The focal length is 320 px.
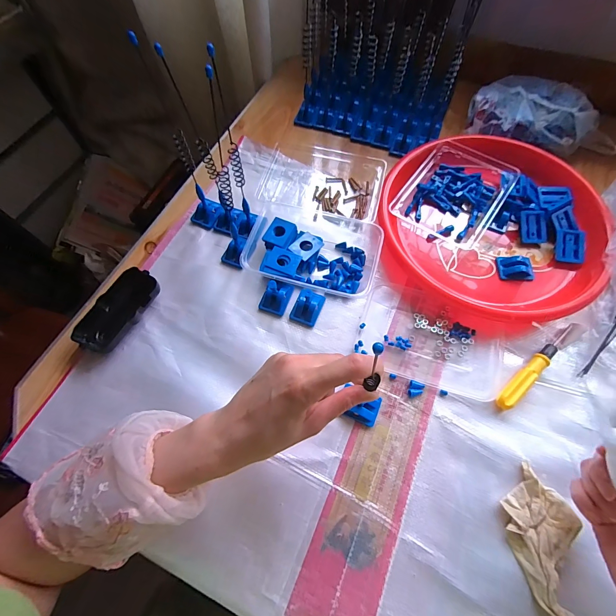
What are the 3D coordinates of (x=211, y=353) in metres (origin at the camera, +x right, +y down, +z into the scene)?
(-0.116, 0.055, 0.387)

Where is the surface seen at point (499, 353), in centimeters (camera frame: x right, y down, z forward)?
(22.8, 5.4, 38.3)

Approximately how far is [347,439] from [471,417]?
0.141 m

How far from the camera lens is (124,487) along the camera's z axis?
0.236m

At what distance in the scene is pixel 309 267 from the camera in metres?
0.432

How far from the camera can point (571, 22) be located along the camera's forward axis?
542mm

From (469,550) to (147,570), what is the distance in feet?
1.111

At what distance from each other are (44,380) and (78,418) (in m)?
0.067

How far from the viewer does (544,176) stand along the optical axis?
473 mm

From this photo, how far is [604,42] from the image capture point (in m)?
0.524

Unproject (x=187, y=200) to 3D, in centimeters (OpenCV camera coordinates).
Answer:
(-18.4, -16.4, 49.1)

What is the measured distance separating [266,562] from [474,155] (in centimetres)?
58.3

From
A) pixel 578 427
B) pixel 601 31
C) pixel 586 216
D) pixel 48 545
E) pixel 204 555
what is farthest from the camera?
pixel 601 31

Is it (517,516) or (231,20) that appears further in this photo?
(231,20)

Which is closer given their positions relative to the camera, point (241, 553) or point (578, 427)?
point (241, 553)

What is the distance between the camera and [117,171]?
1.049 meters

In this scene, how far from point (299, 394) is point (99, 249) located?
2.861 ft

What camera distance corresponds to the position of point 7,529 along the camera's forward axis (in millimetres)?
274

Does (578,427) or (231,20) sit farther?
(231,20)

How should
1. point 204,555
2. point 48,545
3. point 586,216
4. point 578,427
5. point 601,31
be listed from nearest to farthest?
point 48,545 → point 204,555 → point 578,427 → point 586,216 → point 601,31

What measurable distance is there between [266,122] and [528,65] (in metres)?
0.474

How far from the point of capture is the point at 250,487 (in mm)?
324

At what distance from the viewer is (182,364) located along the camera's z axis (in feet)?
1.247
